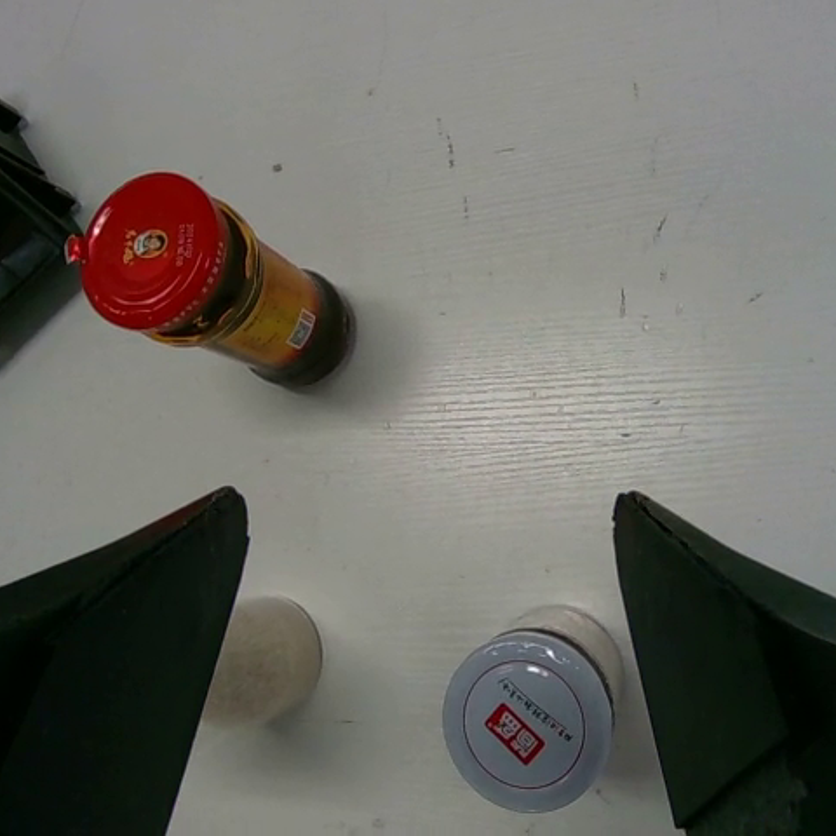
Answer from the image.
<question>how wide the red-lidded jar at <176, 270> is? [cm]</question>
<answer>The span of the red-lidded jar at <176, 270> from edge to edge is 6 centimeters.</answer>
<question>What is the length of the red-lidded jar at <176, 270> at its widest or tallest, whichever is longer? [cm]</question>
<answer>The overall length of the red-lidded jar at <176, 270> works out to 14 centimeters.</answer>
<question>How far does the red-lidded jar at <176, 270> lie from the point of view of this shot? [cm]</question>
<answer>The camera sees the red-lidded jar at <176, 270> at a depth of 26 centimeters.</answer>
